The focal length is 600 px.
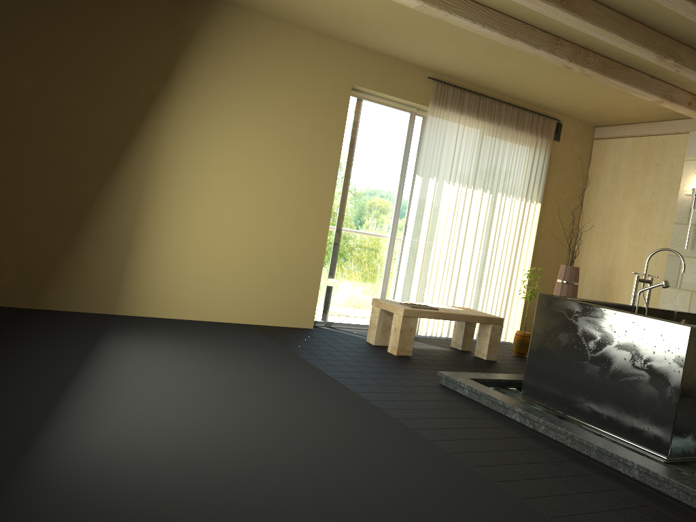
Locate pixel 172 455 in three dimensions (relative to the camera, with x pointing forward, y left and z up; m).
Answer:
(2.30, 0.67, -0.78)

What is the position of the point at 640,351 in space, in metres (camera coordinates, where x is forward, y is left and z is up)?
(3.36, -1.63, -0.55)

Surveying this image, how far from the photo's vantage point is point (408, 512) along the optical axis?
7.01 ft

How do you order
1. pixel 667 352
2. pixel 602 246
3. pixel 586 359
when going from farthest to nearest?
pixel 602 246 → pixel 586 359 → pixel 667 352

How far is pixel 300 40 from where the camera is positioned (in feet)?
17.4

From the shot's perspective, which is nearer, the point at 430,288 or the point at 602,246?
the point at 430,288

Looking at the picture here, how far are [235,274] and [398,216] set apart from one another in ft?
6.06

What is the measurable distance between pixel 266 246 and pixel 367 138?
4.96 feet

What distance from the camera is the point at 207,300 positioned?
5166 millimetres

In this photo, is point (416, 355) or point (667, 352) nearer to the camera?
point (667, 352)

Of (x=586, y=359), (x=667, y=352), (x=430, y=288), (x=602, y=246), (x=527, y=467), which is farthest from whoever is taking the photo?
(x=602, y=246)

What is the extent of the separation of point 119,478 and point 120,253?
3037mm

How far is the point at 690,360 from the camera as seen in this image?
315cm

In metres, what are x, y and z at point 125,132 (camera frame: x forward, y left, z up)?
(4.72, 1.74, 0.94)

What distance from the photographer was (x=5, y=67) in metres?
4.30

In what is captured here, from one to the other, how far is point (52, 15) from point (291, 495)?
396 centimetres

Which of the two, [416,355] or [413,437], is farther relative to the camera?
[416,355]

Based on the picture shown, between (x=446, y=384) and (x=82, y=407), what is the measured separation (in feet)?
7.94

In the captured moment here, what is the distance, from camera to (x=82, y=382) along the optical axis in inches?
118

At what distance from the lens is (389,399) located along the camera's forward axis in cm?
359

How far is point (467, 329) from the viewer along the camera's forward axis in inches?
228

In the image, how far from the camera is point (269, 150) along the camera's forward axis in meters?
5.29

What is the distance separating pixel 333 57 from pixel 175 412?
12.3 feet
